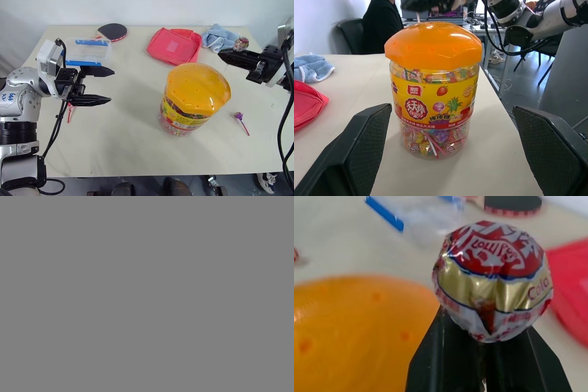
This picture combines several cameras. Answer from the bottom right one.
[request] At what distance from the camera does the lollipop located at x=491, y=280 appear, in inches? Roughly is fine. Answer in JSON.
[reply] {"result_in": 2}
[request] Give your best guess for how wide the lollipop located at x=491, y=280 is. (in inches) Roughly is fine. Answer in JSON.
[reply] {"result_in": 1}
